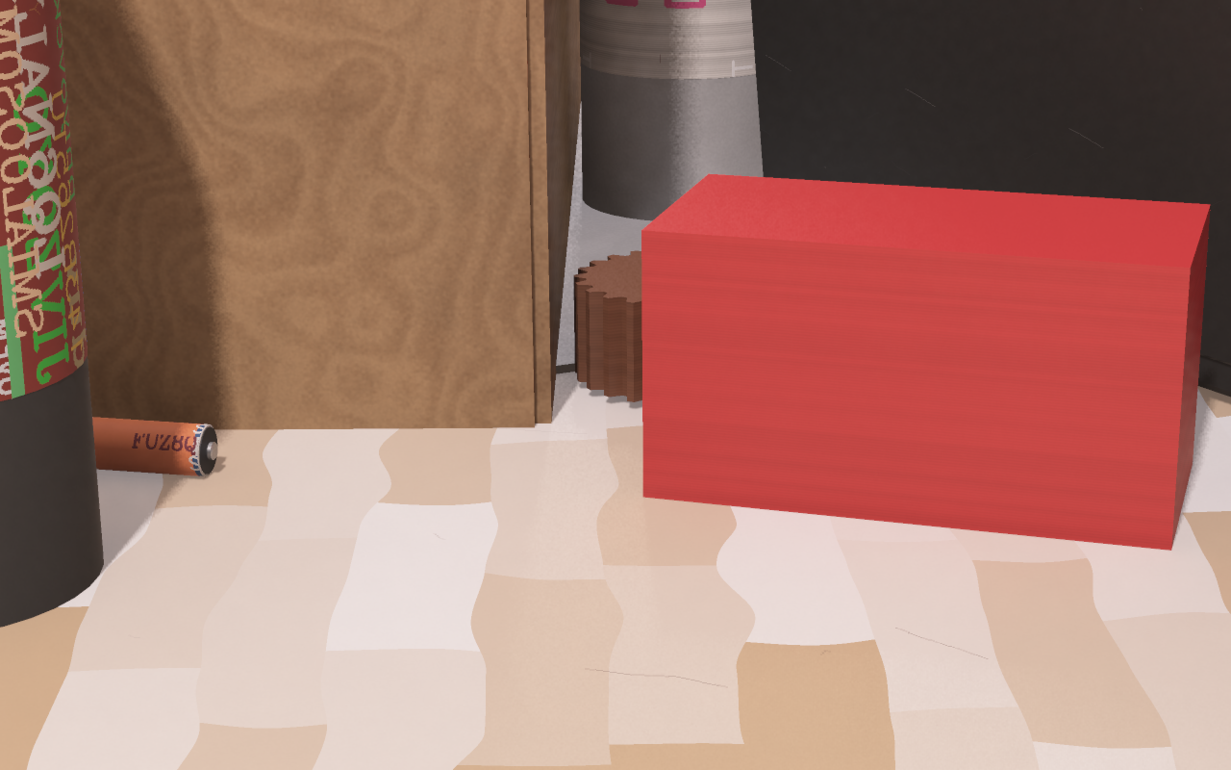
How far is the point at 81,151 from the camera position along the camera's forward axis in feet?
1.625

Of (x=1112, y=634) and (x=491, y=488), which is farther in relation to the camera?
(x=491, y=488)

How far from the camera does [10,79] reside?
0.395 m

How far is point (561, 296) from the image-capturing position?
0.590 m

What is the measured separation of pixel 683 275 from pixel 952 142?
0.140 metres

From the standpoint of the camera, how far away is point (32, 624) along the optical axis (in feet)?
1.369

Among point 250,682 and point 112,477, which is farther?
point 112,477

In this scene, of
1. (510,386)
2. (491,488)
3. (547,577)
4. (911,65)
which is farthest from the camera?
(911,65)

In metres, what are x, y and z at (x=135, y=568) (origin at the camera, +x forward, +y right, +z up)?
(0.441, -0.087, -0.033)

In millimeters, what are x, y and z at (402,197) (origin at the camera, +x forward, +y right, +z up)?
(498, -44, 38)

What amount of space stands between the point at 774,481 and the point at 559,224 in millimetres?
136

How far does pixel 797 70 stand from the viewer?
0.618 meters

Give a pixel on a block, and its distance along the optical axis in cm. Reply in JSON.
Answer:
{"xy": [925, 355], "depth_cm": 44.7}

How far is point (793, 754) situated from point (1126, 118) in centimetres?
20.9

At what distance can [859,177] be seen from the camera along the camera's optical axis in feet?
1.996

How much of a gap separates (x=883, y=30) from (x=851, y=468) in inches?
6.41

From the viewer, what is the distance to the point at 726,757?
36.7cm

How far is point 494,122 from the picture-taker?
49.3 centimetres
